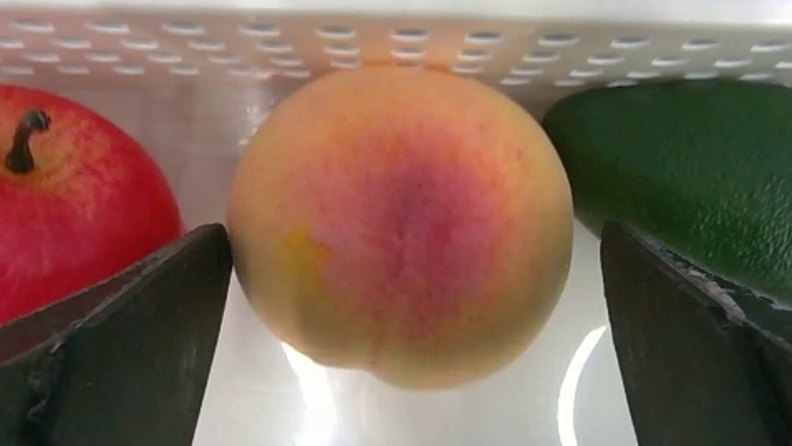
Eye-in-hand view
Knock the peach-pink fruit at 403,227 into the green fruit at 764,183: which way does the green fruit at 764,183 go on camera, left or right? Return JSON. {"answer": "right"}
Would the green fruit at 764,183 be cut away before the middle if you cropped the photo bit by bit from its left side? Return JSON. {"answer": "no"}
